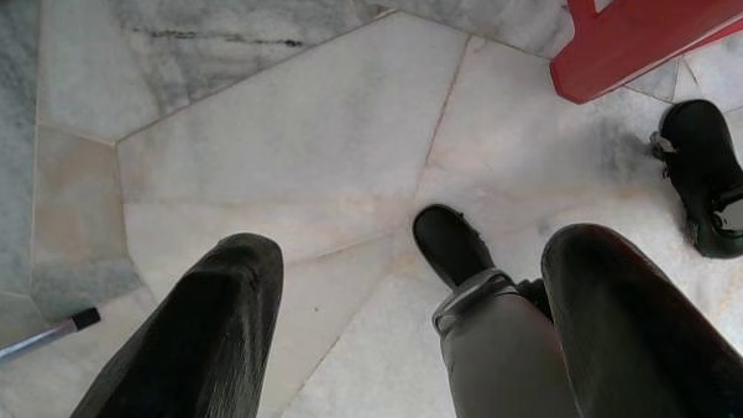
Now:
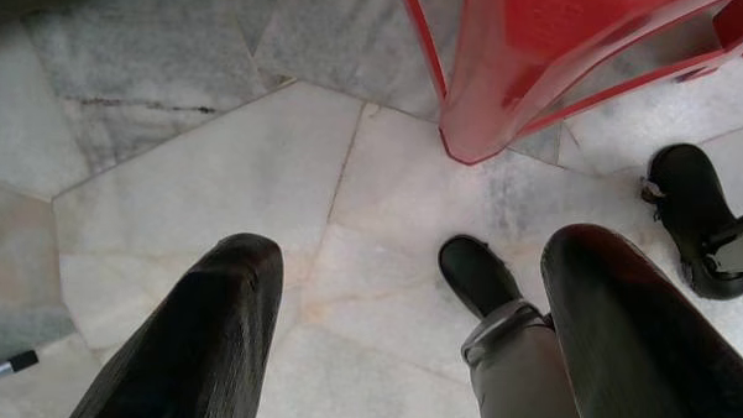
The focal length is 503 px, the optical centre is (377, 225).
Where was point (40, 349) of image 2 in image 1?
[102, 306]
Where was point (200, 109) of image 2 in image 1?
[286, 42]
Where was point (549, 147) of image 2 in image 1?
[666, 84]
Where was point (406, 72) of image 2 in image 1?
[514, 2]
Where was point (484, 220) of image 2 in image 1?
[592, 162]
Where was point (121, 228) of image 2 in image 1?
[195, 173]
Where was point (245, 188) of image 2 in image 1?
[335, 129]
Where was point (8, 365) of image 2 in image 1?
[67, 324]
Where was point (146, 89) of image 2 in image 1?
[225, 20]
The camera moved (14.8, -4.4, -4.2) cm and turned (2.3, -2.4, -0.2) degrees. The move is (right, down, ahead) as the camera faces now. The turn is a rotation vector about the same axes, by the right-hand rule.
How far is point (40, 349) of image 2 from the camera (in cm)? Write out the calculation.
Same point in image 1: (102, 306)
Lens distortion: small
Without the rotation = (102, 306) rotated by (-2.3, 2.4, 0.2) degrees = (127, 324)
Shift in x = 127 - 40 = 87 px
Pixels from centre = 127 - 377 = -250 px
Depth = (focal length × move right - pixels from centre × move ahead) / shift = (503 × 14.8 - (-250) × (-4.2)) / 87 = (7444.4 - 1050) / 87 = 6394.4 / 87 = 73.5 cm
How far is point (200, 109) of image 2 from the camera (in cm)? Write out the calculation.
Same point in image 1: (286, 42)
Lens distortion: small
Without the rotation = (286, 42) rotated by (-2.3, 2.4, 0.2) degrees = (309, 65)
Shift in x = 309 - 200 = 109 px
Pixels from centre = 309 - 377 = -68 px
Depth = (focal length × move right - pixels from centre × move ahead) / shift = (503 × 14.8 - (-68) × (-4.2)) / 109 = (7444.4 - 285.6) / 109 = 7158.8 / 109 = 65.7 cm
